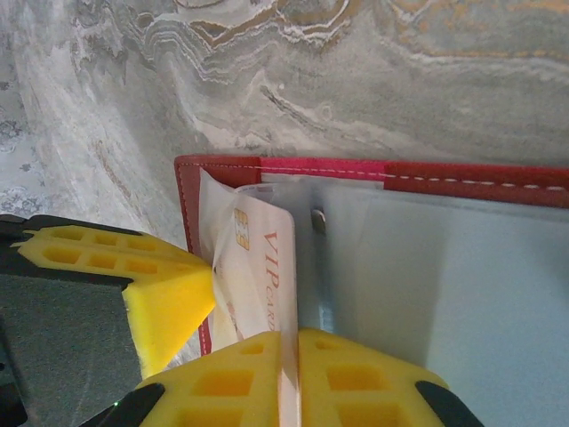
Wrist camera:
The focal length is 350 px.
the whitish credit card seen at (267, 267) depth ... 0.095 m
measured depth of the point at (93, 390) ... 0.105 m
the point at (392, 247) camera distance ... 0.074 m
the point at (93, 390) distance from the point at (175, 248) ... 0.054 m
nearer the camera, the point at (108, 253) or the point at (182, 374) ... the point at (182, 374)
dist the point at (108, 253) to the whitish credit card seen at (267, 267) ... 0.060 m
